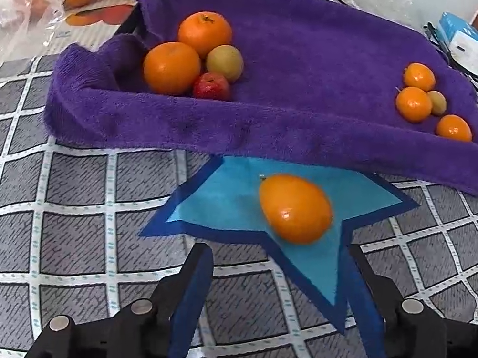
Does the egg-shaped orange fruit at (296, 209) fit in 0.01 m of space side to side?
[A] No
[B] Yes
[A] No

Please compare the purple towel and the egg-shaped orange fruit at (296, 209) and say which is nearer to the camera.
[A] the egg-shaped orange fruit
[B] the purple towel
[A] the egg-shaped orange fruit

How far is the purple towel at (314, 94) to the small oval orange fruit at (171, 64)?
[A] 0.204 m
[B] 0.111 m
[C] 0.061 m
[B] 0.111 m

